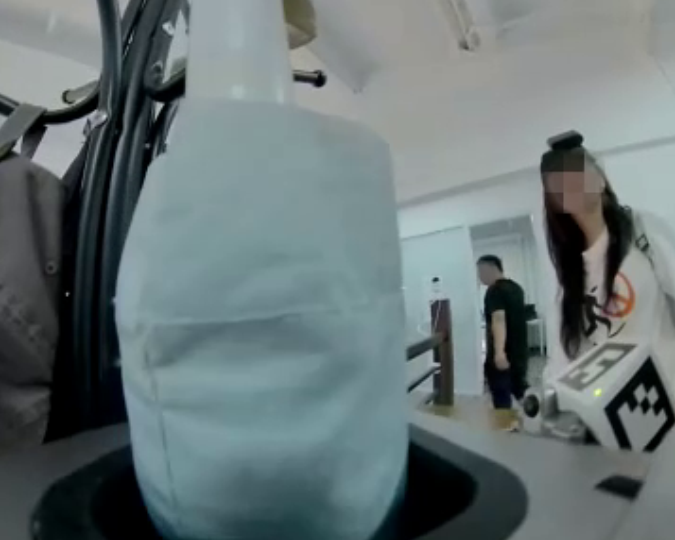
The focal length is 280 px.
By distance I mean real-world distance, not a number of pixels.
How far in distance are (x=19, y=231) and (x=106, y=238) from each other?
0.154 feet

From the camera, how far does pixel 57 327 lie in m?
0.099

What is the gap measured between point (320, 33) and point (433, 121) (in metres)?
1.290

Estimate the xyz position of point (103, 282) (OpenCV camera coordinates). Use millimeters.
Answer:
(-125, 7, 122)

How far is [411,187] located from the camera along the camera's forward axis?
8.322 ft

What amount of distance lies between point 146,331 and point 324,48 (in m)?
2.976

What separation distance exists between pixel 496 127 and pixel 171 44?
107.38 inches

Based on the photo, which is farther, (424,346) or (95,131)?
(424,346)

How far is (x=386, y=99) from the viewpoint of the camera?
264.0 cm

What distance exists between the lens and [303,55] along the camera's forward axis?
2241mm

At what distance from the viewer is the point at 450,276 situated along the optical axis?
388.6 centimetres

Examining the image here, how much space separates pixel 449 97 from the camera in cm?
236.2

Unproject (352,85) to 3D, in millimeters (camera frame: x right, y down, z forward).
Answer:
(211, -1900, 2672)

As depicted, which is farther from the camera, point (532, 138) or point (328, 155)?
point (532, 138)

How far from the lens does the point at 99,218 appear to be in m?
0.123

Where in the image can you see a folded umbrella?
(265,329)

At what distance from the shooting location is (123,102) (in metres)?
0.137
